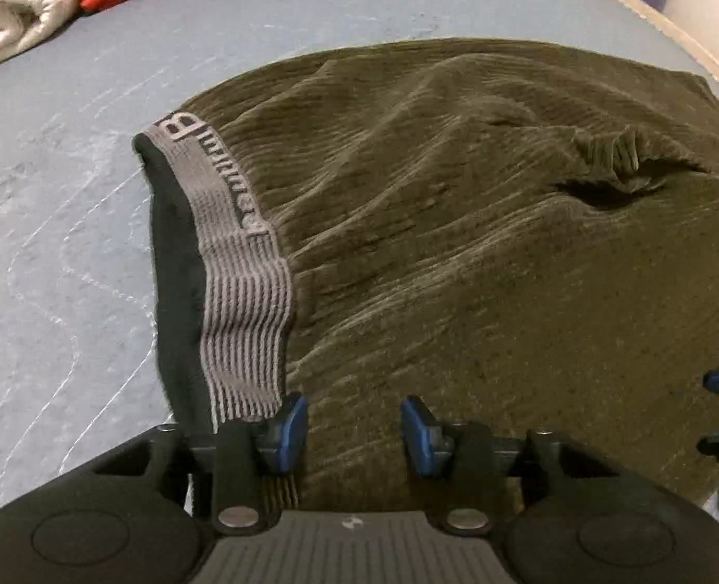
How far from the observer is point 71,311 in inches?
7.33

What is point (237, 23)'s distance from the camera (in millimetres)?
377

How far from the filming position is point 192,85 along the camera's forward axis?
0.30 meters

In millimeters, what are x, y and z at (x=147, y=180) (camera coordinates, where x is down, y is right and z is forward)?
(-79, -147, 233)

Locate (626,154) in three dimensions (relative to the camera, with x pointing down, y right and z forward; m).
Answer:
(-0.100, 0.187, 0.212)

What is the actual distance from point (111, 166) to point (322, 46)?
0.790ft

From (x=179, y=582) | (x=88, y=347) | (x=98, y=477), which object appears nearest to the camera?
(x=179, y=582)

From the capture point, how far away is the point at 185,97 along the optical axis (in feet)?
0.95

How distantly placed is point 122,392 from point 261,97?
0.21 meters

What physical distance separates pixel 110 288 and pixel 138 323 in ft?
0.11

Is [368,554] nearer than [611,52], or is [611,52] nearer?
[368,554]

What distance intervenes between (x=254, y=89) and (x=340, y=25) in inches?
8.42

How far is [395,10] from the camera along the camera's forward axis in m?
0.41

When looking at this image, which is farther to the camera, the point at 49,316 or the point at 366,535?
the point at 49,316

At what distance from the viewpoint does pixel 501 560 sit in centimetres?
4.9

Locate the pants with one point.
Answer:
(470, 253)

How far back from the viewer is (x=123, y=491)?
60mm

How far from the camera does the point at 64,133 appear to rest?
0.885ft
